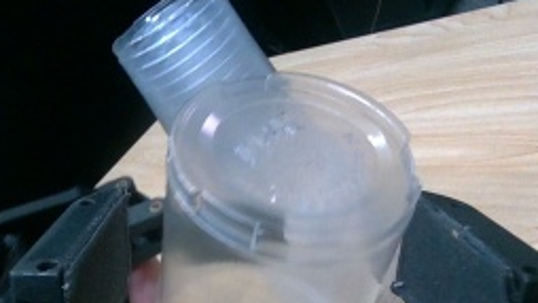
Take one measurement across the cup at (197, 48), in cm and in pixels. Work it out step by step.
True span ≈ 4.9 cm
Opposite edges: (137, 89), (241, 19)
Apparent span = √((241 − 137)² + (89 − 19)²) = 125 px
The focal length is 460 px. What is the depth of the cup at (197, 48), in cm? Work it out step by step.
Depth = focal length × true span ÷ apparent span = 460 × 4.9 ÷ 125 = 18.0 cm
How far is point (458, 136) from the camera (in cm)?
31.1
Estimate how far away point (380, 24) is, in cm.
149.7
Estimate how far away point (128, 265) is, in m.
0.12
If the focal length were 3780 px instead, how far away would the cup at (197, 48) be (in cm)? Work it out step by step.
Depth = focal length × true span ÷ apparent span = 3780 × 4.9 ÷ 125 = 148.2 cm
